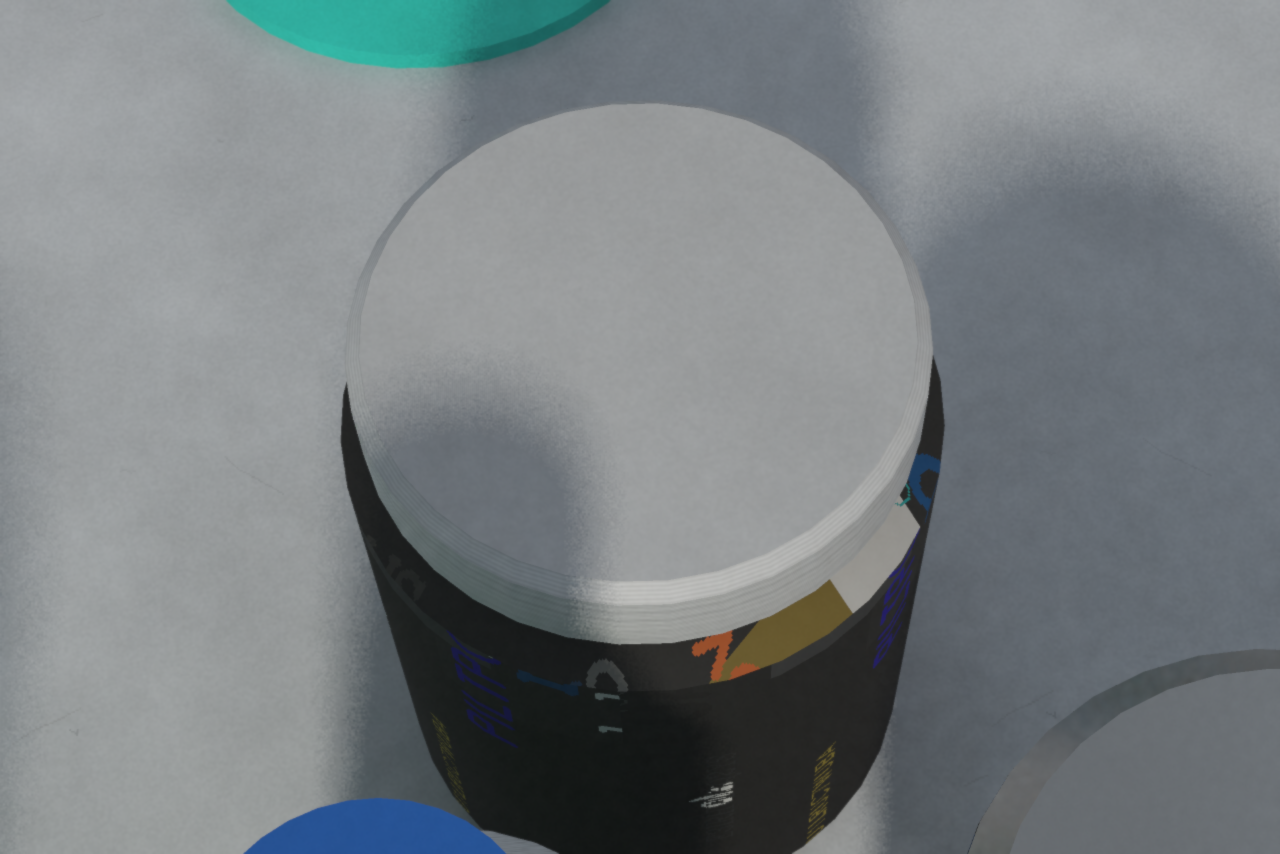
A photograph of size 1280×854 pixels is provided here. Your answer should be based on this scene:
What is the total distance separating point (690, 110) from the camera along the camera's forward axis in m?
0.282

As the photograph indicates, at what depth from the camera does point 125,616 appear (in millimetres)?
368

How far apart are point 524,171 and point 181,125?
0.156 meters

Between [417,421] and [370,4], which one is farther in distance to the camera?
[370,4]

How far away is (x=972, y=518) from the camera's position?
1.222ft

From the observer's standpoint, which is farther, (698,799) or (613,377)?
(698,799)

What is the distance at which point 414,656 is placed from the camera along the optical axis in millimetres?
296

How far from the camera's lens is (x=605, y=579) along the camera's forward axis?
0.825 feet

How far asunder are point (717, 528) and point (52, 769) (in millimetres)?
150

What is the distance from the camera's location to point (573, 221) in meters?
0.275

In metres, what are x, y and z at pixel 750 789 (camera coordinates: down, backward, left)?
(0.049, -0.304, -0.015)

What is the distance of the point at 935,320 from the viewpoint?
391 millimetres

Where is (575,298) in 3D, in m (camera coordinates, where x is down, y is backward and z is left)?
(-0.015, -0.269, 0.008)

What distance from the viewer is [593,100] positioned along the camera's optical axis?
1.364ft

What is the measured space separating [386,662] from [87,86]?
0.435 feet

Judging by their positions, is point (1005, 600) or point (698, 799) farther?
point (1005, 600)

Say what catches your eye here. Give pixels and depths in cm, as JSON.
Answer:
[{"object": "jar", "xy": [645, 476], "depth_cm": 25.8}]

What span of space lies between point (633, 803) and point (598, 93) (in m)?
0.161
